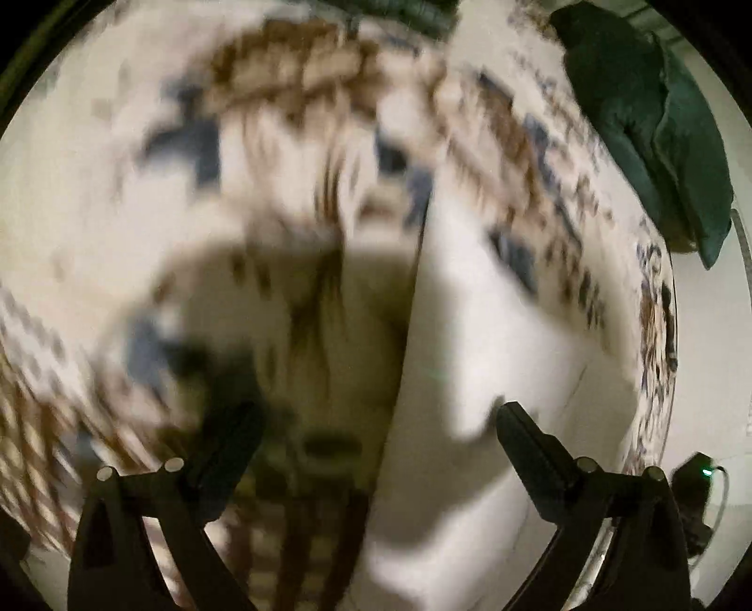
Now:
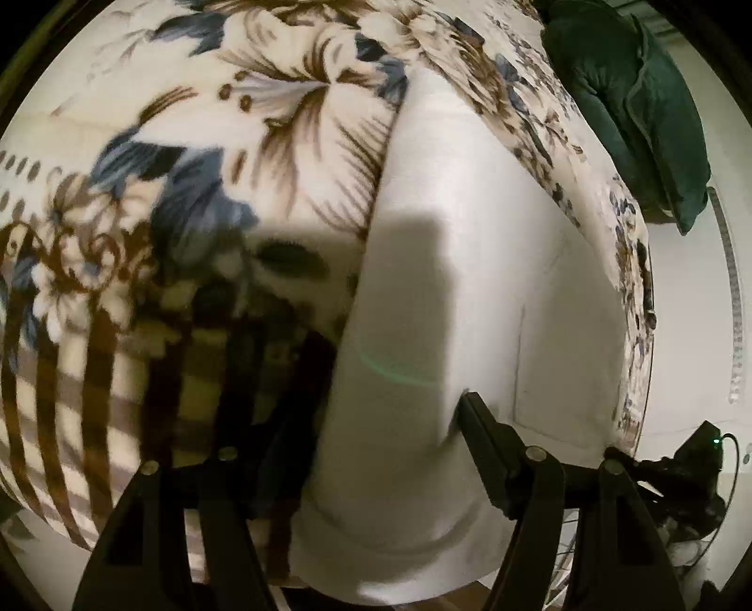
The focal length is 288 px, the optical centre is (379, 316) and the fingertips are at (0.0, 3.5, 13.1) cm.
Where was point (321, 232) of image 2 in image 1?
[355, 420]
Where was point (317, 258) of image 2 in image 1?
[352, 442]
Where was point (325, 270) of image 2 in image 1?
[359, 449]
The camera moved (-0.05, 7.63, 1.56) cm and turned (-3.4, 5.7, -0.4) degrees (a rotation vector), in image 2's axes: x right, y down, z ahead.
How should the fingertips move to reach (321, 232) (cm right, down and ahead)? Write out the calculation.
In image 1: (355, 420)
Lens distortion: small
Corrected for the turn = (355, 420) rotated by (3.4, -5.7, 0.4) degrees = (326, 402)
Shift in y = 402 - 232 = 170 px
Pixels from centre = 402 - 316 = 86 px
Depth = (focal length * move down - pixels from centre * move ahead) / shift = (288 * 7.63 - 86 * 1.56) / 170 = (2197.44 - 134.16) / 170 = 2063.28 / 170 = 12.1 cm
Right of the camera = (x - centre x) * depth / focal length = (321 - 379) * 12.1 / 288 = -2.4 cm
Down from the camera = (y - centre y) * depth / focal length = (232 - 316) * 12.1 / 288 = -3.5 cm
From the fingertips = (right, down, depth) - fingertips = (-2.4, -3.5, 12.1) - (0.0, 3.5, 13.1) = (-2.4, -7.0, -1.0) cm
Would closing now pinch that exact spot? no
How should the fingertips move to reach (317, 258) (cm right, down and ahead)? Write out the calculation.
In image 1: (352, 442)
Lens distortion: small
Corrected for the turn = (352, 442) rotated by (3.4, -5.7, 0.4) degrees = (323, 423)
Shift in y = 423 - 258 = 165 px
Pixels from centre = 423 - 316 = 107 px
Depth = (focal length * move down - pixels from centre * move ahead) / shift = (288 * 7.63 - 107 * 1.56) / 165 = (2197.44 - 166.92) / 165 = 2030.52 / 165 = 12.3 cm
Right of the camera = (x - centre x) * depth / focal length = (317 - 379) * 12.3 / 288 = -2.6 cm
Down from the camera = (y - centre y) * depth / focal length = (258 - 316) * 12.3 / 288 = -2.5 cm
From the fingertips = (right, down, depth) - fingertips = (-2.6, -2.5, 12.3) - (0.0, 3.5, 13.1) = (-2.6, -6.0, -0.8) cm
Would closing now pinch that exact spot? no
